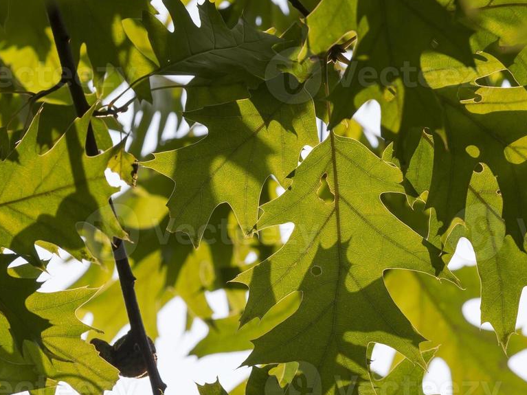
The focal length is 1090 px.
Q1. How far does the acorn at <125, 356> extend at its longest?
A1. 0.029m.

Q2. What gripper opening do I need for the acorn at <125, 356>?
A2. 0.020m.

Q3. Give me the depth of the acorn at <125, 356>.
A3. 0.515m.

Q4. Looking at this photo, what's the depth of the green leaf at <337, 273>?
A4. 0.469m.

